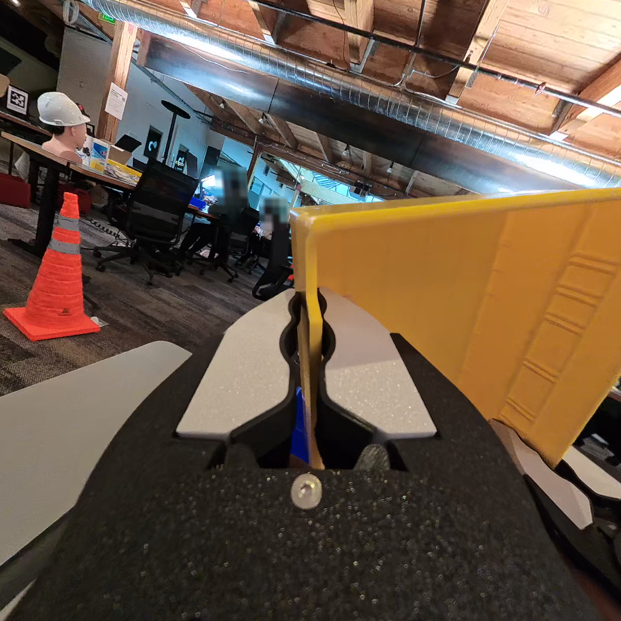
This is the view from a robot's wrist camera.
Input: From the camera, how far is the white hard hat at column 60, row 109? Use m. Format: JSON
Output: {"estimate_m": 1.65}
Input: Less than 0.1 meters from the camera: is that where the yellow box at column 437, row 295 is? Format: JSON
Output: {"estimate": false}
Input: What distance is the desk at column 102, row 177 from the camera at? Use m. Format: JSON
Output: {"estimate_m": 1.80}
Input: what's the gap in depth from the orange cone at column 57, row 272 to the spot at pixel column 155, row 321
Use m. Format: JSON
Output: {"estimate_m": 0.59}
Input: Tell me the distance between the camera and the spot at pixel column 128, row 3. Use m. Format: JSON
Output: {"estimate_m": 3.44}
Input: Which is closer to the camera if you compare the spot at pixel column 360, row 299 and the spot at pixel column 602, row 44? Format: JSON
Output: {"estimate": "spot at pixel column 360, row 299"}
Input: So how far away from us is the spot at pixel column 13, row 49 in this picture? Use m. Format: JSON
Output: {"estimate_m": 4.64}
